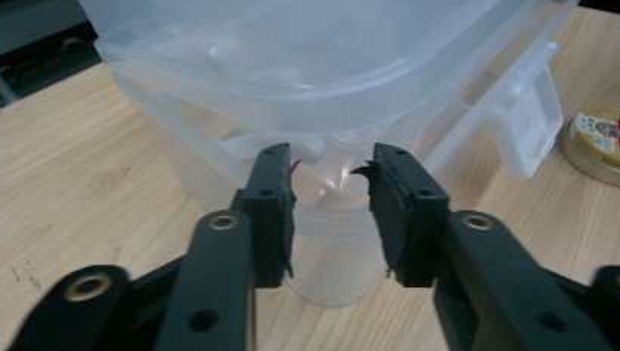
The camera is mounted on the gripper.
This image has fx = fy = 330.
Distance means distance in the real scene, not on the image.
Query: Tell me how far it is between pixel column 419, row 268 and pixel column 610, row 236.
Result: Around 22.3 cm.
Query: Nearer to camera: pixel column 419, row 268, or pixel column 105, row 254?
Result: Pixel column 419, row 268.
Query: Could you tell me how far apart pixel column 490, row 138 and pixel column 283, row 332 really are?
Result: Around 23.3 cm.
